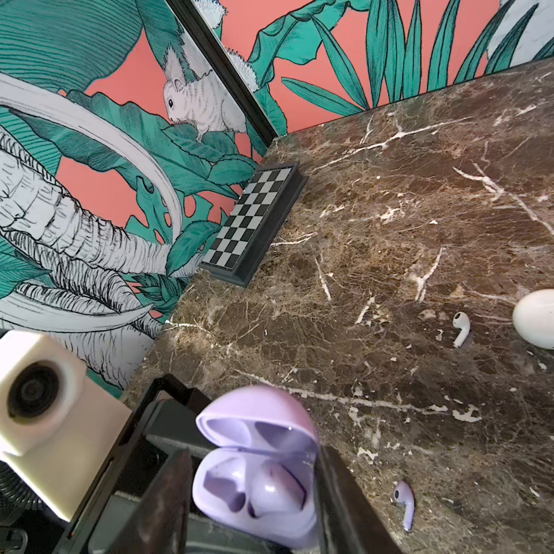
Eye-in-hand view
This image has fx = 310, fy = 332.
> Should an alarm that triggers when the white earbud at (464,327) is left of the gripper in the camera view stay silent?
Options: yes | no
yes
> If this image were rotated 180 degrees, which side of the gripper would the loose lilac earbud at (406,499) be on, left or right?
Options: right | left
left
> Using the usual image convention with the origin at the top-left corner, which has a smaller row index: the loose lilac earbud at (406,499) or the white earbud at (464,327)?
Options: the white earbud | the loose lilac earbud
the white earbud
